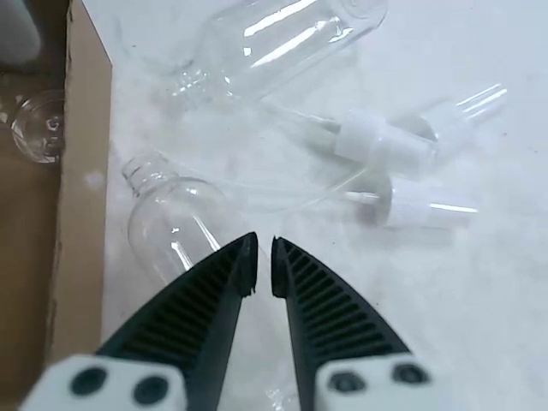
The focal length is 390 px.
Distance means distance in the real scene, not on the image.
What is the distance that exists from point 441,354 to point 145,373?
0.150 m

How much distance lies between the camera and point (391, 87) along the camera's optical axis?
0.223m

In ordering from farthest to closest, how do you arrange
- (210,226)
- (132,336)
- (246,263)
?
(210,226)
(246,263)
(132,336)

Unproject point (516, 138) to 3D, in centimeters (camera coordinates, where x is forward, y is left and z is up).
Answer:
(21.9, -13.8, 3.7)

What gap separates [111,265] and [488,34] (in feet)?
0.838

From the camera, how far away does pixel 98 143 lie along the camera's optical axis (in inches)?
7.03

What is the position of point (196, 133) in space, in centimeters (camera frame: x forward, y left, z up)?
(20.3, 3.9, 3.7)

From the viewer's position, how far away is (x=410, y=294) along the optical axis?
18.6 centimetres

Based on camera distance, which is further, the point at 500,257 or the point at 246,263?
the point at 500,257

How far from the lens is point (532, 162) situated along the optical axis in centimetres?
21.5

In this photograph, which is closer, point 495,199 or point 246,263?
point 246,263

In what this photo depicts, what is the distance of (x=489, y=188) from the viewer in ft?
0.681

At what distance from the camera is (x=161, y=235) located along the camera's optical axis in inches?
7.24

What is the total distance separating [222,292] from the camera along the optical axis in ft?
0.354

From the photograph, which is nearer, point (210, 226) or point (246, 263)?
point (246, 263)

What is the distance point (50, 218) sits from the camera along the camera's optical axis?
0.590 feet

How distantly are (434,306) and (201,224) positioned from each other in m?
0.117

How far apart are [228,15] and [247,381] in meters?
0.196

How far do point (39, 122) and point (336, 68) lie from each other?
0.523 ft

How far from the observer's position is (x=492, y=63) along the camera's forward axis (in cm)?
23.5

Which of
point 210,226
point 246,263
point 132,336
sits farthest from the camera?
point 210,226

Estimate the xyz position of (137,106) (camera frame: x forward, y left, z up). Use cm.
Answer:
(20.5, 7.0, 5.1)

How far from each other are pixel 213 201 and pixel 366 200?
0.250 ft
